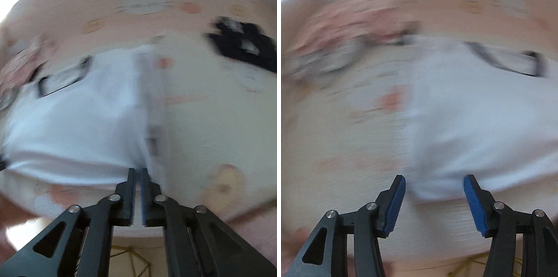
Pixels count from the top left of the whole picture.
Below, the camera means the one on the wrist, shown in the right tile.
1. In this picture, how far from the camera is the white garment at (495, 126), in centimetres? Answer in JSON.
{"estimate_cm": 13.9}
2. Estimate the real-world distance between the white garment at (495, 126) and pixel (404, 41). Answer in centimetres. Answer in JSON.
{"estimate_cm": 20.7}
3. Any idea how far pixel (469, 155) is from the cream floral-print cloth at (331, 138), in centimetres? Answer in JSON.
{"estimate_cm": 16.4}
4. Which of these two is further from the camera: pixel (404, 171), pixel (385, 108)? Answer in JSON.
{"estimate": "pixel (385, 108)"}
